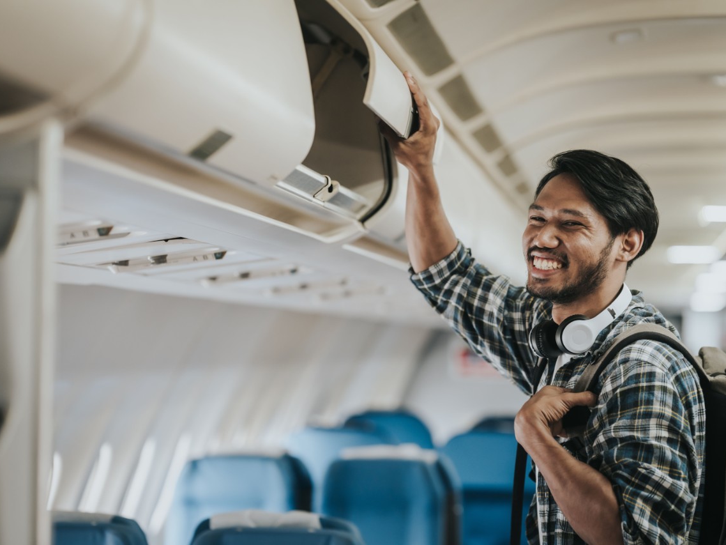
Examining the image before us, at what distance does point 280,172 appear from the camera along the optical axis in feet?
5.17

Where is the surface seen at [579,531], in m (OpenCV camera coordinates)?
(0.50, 0.59, 1.59)

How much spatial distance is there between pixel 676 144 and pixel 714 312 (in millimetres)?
10708

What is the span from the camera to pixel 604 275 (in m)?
1.93

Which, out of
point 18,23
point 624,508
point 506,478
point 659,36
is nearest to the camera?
point 18,23

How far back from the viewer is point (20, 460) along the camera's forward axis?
1.04m

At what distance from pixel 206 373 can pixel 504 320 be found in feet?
12.0

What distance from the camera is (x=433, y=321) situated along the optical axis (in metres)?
8.54

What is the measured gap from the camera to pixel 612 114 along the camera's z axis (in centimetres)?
362

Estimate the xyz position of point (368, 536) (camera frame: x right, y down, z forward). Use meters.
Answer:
(0.03, 1.37, 3.61)

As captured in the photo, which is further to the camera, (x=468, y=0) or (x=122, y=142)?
(x=468, y=0)

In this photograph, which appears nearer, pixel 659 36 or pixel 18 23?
pixel 18 23

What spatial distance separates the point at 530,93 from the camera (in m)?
3.24

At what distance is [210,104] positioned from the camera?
124 cm

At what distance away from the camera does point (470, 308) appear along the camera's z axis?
91.7 inches

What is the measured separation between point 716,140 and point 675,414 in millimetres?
2866

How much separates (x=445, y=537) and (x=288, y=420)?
437 centimetres

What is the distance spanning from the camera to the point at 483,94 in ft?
10.6

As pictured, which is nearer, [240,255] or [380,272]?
[240,255]

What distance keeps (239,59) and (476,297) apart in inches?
49.9

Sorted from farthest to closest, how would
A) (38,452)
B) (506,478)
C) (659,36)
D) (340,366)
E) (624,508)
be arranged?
(340,366)
(506,478)
(659,36)
(624,508)
(38,452)

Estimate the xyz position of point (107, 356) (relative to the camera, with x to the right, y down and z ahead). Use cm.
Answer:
(-153, 50, 419)

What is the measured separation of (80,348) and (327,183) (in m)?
2.62
